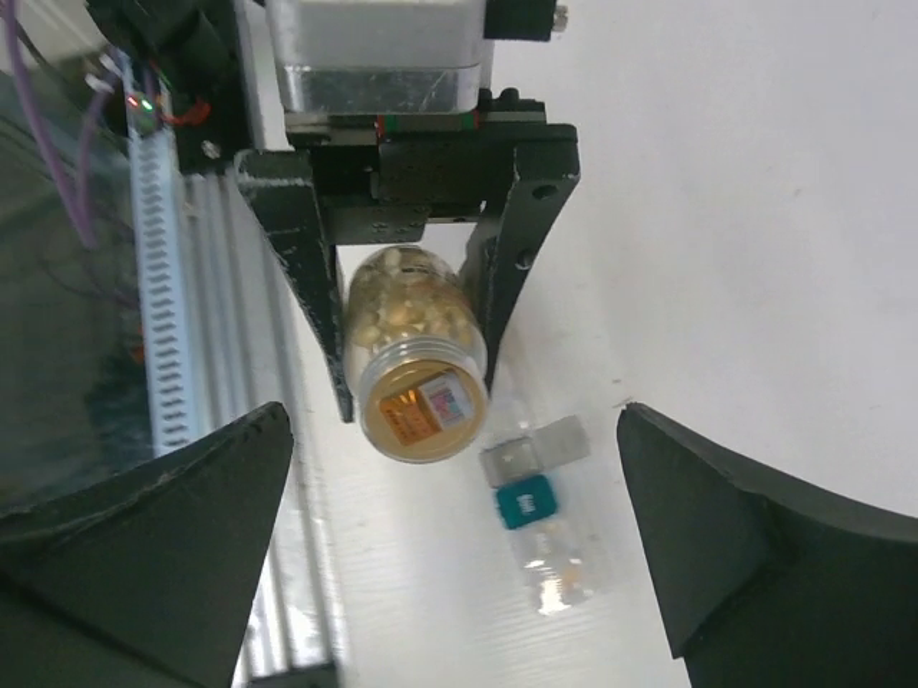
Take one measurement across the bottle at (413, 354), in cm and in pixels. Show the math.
Actual size ≈ 5.0 cm
Endpoints: (346, 354), (486, 354)
Apparent size = 486 - 346 = 140 px
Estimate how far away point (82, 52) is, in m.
0.552
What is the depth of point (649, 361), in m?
0.413
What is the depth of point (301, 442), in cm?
42.6
